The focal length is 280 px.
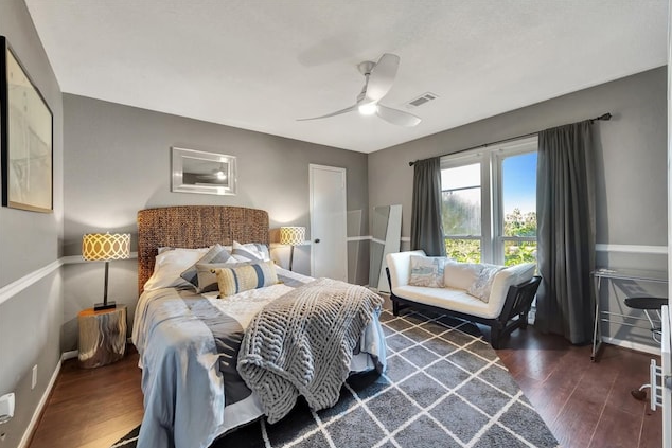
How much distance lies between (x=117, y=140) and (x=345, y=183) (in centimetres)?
317

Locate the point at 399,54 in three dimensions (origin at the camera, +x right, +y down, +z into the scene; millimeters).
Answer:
(493, -1327, 2202)

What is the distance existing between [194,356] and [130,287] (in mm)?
2127

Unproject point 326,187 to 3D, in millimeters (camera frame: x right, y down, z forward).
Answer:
(-152, -600, 4691)

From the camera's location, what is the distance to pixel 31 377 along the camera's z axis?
5.61ft

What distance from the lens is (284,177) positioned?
13.7 feet

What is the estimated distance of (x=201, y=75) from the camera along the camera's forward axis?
97.1 inches

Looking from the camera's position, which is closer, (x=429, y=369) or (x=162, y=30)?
(x=162, y=30)

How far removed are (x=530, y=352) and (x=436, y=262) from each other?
4.44 feet

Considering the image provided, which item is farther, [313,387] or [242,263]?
[242,263]

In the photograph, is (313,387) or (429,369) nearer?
(313,387)

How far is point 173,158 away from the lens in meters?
3.26

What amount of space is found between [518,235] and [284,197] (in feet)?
10.3

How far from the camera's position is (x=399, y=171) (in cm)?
477

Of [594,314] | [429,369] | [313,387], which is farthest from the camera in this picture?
[594,314]

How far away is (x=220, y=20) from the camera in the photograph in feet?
5.98

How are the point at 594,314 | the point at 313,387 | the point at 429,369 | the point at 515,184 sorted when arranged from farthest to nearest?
1. the point at 515,184
2. the point at 594,314
3. the point at 429,369
4. the point at 313,387

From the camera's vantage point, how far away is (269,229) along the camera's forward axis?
3994 millimetres

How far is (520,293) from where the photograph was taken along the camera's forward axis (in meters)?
2.77

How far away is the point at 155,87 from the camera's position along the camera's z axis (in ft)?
8.71

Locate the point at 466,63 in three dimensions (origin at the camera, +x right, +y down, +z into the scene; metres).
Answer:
(1.09, -1.34, 2.35)

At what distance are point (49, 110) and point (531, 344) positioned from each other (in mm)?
4635

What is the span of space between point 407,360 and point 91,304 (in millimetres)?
3094
